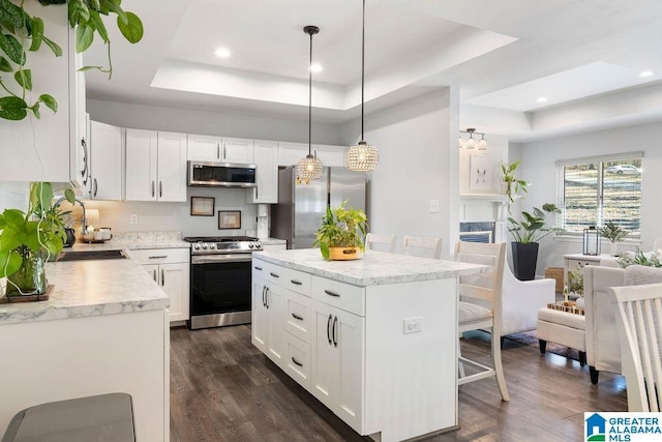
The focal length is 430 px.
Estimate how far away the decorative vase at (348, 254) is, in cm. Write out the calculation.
Endpoints: (329, 254), (363, 253)
Actual size ≈ 24.0 cm
Size in pixels = √((363 - 329)² + (254 - 253)²) = 34 px
Distance from the camera = focal length × actual size / size in pixels = 430 × 24.0 / 34 = 303.5 cm
